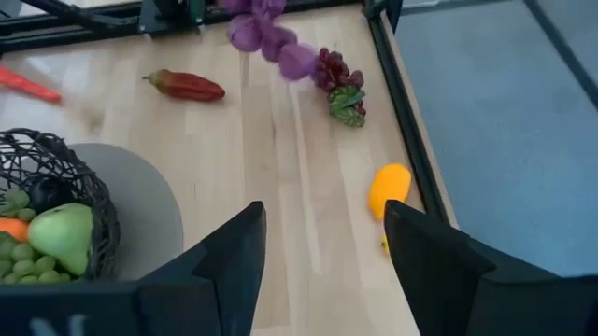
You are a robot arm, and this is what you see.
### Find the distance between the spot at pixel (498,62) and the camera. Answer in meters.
1.48 meters

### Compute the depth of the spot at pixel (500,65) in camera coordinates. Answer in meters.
1.47 meters

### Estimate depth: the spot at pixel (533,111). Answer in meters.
1.35 meters

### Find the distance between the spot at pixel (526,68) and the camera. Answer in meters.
1.45 meters

